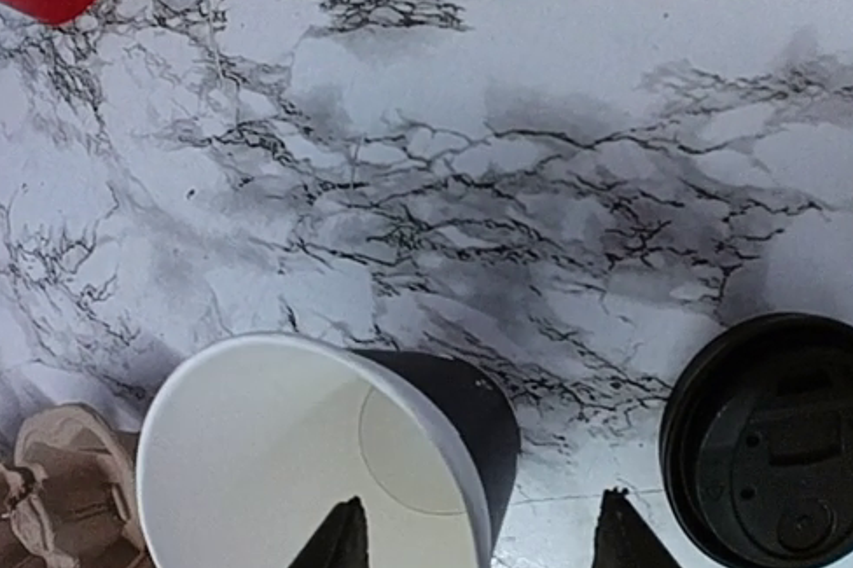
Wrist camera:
Question: Would the centre of the photo get closer to the black round lid if the black round lid were nudged slightly leftward?
Answer: Yes.

Question: From the camera's view, which way, left or right, would the black round lid need to slide to meet the gripper?
Answer: Left.

